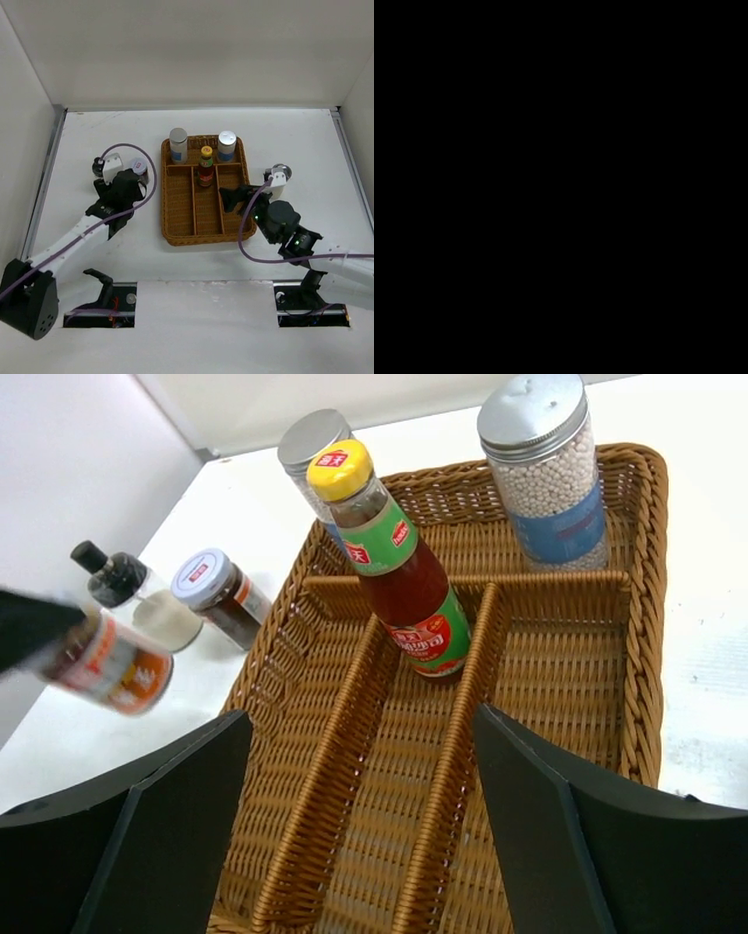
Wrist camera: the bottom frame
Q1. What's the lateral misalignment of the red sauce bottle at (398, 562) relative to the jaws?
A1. 18 mm right

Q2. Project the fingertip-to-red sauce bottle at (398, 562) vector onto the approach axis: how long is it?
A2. 125 mm

